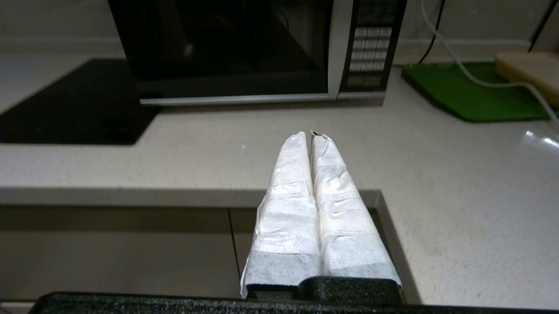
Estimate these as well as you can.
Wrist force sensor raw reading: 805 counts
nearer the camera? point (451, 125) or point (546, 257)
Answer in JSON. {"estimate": "point (546, 257)"}
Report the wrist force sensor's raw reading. 805 counts
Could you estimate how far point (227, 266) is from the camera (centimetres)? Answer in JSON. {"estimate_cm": 56.7}
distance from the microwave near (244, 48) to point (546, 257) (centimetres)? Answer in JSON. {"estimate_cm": 51.2}
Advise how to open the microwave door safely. Pull gently, keeping the microwave steady.
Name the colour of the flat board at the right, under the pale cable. The board is green.
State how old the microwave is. Can't tell from the photo.
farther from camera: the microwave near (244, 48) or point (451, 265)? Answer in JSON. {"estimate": "microwave near (244, 48)"}
